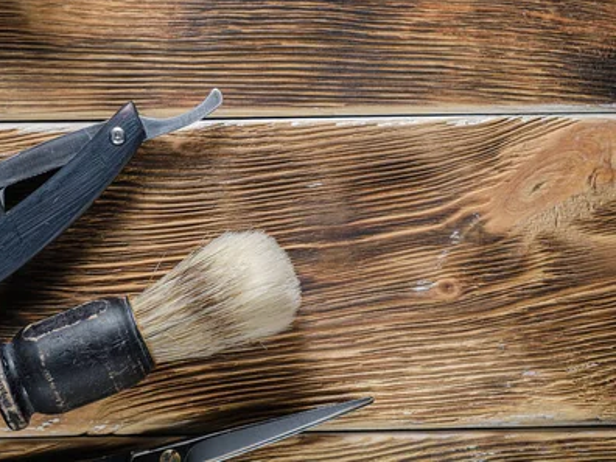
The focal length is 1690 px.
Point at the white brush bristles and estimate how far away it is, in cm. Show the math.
Pixel: (220, 299)
Edges: (142, 333), (291, 265)
Apparent size = √((291 - 142)² + (333 - 265)²) = 164 px
Real size ≈ 4.9 cm
Depth = focal length × real size / apparent size = 1690 × 4.9 / 164 = 50.5 cm
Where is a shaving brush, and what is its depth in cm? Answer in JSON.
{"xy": [143, 329], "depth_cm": 50.6}
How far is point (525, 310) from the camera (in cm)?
53.6
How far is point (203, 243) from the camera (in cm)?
53.2
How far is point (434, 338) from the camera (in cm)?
53.5
